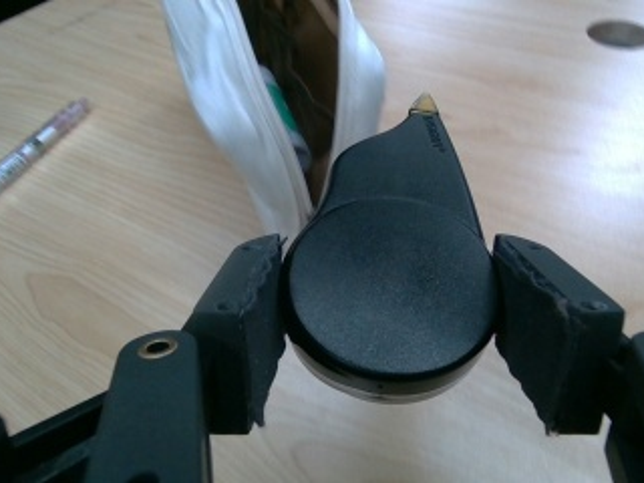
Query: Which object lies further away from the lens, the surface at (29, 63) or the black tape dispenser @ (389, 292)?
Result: The surface at (29, 63)
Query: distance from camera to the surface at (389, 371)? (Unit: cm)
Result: ~7.7 cm
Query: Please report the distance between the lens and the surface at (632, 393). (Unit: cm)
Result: ~6.2 cm
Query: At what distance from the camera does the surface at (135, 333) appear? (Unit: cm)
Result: ~21.2 cm
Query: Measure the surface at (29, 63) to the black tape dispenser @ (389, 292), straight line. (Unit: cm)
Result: ~45.2 cm
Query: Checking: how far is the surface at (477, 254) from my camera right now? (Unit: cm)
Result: ~9.0 cm
